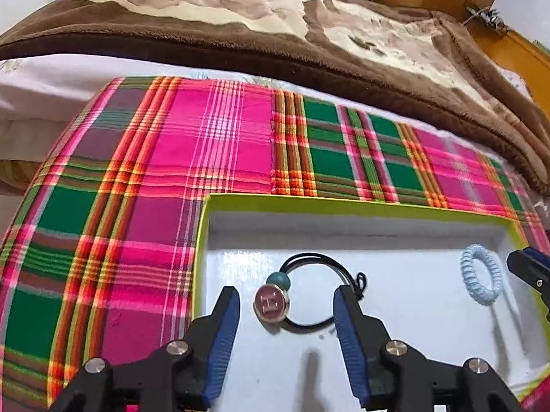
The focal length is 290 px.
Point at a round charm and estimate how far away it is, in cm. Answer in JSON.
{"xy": [270, 301], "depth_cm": 14.3}
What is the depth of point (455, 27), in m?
1.159
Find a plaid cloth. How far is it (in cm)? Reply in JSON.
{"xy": [90, 274], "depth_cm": 13.2}
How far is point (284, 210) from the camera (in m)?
0.163
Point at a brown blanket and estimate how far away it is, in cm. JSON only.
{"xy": [442, 82], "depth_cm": 66.6}
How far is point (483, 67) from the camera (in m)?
0.886
